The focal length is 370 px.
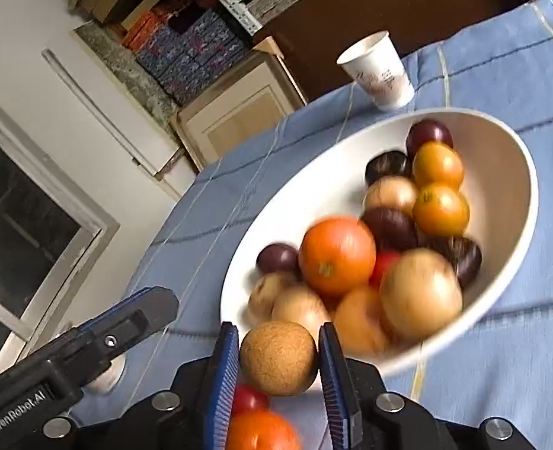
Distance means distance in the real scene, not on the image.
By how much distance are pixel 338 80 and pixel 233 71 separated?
425 millimetres

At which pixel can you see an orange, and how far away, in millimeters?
(262, 447), 167 millimeters

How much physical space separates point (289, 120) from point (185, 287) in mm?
346

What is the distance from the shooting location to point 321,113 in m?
0.56

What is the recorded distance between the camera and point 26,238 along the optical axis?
1245 millimetres

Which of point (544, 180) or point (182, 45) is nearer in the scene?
point (544, 180)

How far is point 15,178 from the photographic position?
1.24 metres

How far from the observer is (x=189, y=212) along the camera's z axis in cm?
65.4

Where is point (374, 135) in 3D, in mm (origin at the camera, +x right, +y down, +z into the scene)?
(95, -87, 340)

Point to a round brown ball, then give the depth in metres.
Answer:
(278, 359), 0.113 metres

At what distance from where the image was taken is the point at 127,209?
150.3 centimetres

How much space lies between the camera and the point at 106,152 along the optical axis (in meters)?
1.47

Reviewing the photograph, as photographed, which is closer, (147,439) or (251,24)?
(147,439)

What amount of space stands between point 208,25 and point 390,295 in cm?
154.4

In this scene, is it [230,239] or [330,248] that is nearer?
[330,248]

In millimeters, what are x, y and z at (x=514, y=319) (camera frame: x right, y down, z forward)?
(128, 49, 161)

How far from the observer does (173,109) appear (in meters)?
1.75

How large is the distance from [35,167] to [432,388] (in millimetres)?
1614

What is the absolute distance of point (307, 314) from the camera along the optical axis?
0.20m
